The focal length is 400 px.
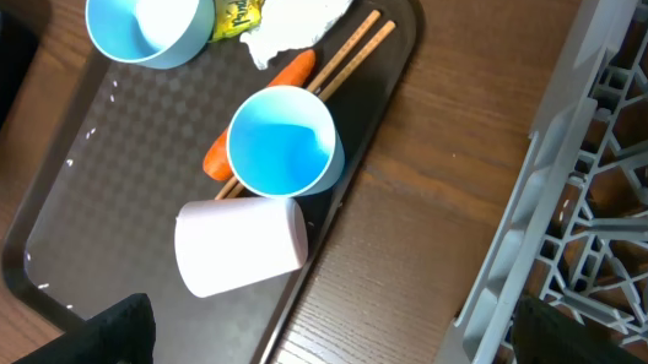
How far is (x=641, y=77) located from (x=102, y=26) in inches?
17.75

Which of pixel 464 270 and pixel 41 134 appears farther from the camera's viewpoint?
pixel 41 134

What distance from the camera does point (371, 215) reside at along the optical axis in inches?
13.04

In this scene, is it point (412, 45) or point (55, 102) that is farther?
point (55, 102)

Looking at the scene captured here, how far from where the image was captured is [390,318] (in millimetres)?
318

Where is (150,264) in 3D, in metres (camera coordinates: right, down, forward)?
(-0.162, 0.077, 0.376)

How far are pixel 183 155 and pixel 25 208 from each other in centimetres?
18.6

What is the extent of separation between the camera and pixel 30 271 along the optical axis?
1.351 ft

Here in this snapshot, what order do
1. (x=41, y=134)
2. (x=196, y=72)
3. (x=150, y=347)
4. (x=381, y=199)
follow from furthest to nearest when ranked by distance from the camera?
(x=41, y=134)
(x=196, y=72)
(x=381, y=199)
(x=150, y=347)

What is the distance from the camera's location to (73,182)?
0.410m

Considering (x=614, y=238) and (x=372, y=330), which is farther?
(x=372, y=330)

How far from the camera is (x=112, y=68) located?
41.4 cm

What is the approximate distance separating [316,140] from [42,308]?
321 millimetres

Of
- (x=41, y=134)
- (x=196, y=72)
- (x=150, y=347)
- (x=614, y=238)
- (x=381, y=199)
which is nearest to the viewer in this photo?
(x=150, y=347)

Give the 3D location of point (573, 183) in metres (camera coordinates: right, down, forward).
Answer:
(0.181, 0.001, 0.279)

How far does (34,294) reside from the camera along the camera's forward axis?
1.334ft

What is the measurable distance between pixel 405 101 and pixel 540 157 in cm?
12.5

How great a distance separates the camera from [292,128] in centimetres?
33.0

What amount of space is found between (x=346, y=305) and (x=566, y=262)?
0.554 feet

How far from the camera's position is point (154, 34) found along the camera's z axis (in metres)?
0.400

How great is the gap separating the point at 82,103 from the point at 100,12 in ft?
0.310

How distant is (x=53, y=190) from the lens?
16.34 inches

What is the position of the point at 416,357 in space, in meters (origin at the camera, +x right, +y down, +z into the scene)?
(0.073, 0.138, 0.309)
